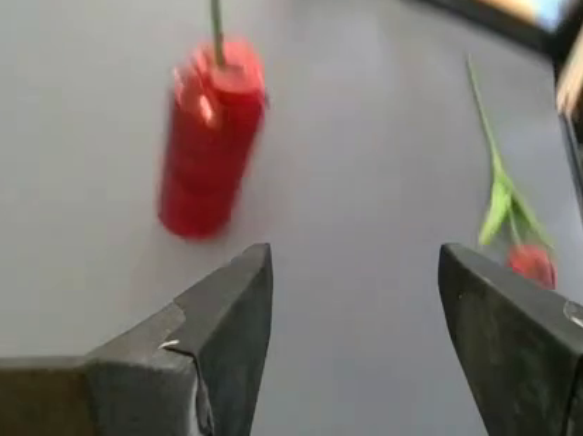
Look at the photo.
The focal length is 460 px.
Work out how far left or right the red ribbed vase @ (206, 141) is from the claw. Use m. For the red ribbed vase @ (206, 141): 0.066 m left.
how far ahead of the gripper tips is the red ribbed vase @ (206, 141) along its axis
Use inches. Around 5.2 in to go.
